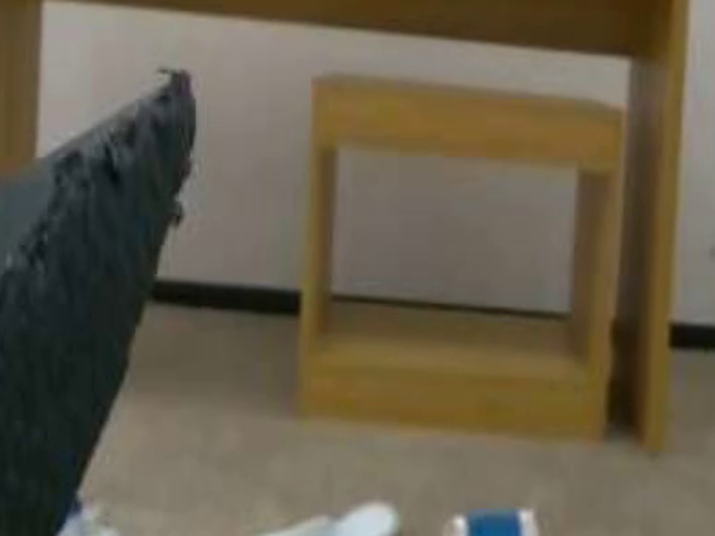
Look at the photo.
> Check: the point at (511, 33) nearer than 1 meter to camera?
No
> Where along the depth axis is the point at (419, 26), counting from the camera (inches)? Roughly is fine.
73 inches
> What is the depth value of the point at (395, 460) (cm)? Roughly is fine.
152 centimeters
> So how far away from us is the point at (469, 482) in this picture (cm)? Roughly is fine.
146 centimeters
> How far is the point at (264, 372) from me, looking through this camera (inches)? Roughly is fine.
73 inches
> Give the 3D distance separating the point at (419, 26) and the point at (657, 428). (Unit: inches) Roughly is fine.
31 inches
